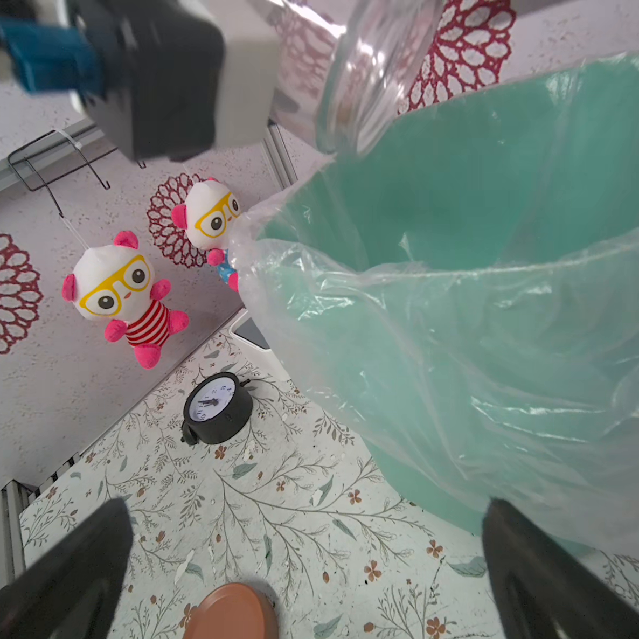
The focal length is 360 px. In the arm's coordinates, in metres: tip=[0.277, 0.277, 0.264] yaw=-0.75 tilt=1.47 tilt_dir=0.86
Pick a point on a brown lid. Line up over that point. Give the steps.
Brown lid: pixel (234, 616)
Going straight down, the gripper lands: below the picture
Error right in the picture ≈ -0.167 m
Error up in the picture ≈ 0.075 m
Picture right, in the arm's axes = (cos(yaw), sin(yaw)) = (cos(-0.75), sin(-0.75)) = (0.732, -0.682)
Picture up, in the arm's axes = (-sin(yaw), cos(yaw)) = (0.682, 0.732)
Move = error right × picture right + error up × picture up = -0.167 × (0.732, -0.682) + 0.075 × (0.682, 0.732) = (-0.071, 0.169) m
Goal = tip + move = (0.277, 0.277) + (-0.071, 0.169) = (0.206, 0.446) m
Length of the move = √((-0.071)² + 0.169²) = 0.183 m
Lined up before moving (within 0.02 m)? 0.183 ≥ 0.02, so no
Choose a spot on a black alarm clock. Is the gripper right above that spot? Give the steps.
Black alarm clock: pixel (216, 411)
Going straight down, the gripper lands: below the picture
Error right in the picture ≈ -0.220 m
Error up in the picture ≈ 0.286 m
Picture right, in the arm's axes = (cos(yaw), sin(yaw)) = (cos(-0.75), sin(-0.75)) = (0.732, -0.682)
Picture up, in the arm's axes = (-sin(yaw), cos(yaw)) = (0.682, 0.732)
Move = error right × picture right + error up × picture up = -0.220 × (0.732, -0.682) + 0.286 × (0.682, 0.732) = (0.034, 0.359) m
Goal = tip + move = (0.277, 0.277) + (0.034, 0.359) = (0.311, 0.636) m
Length of the move = √(0.034² + 0.359²) = 0.361 m
Lined up (within 0.02 m)? 0.361 ≥ 0.02, so no
